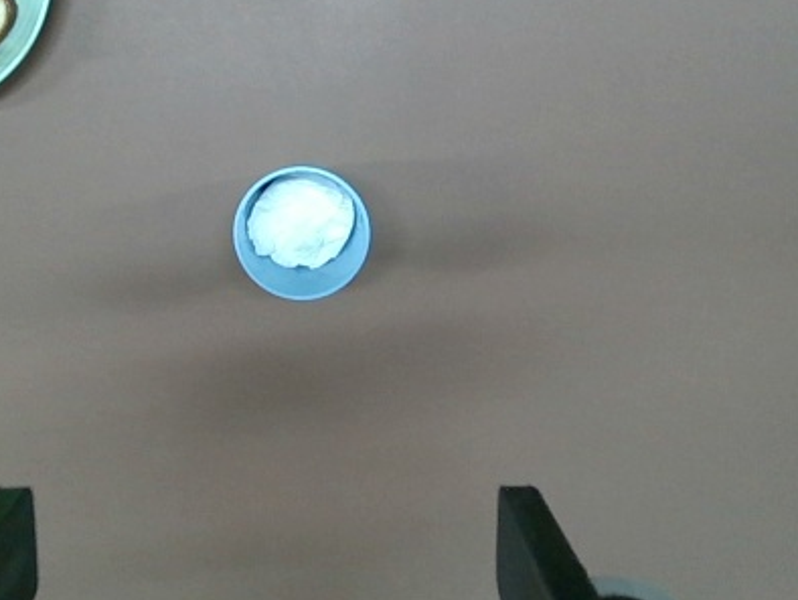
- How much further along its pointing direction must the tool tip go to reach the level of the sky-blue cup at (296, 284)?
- 35.8 centimeters
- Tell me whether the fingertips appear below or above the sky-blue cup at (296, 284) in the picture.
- below
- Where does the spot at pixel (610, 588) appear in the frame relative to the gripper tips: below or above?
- below
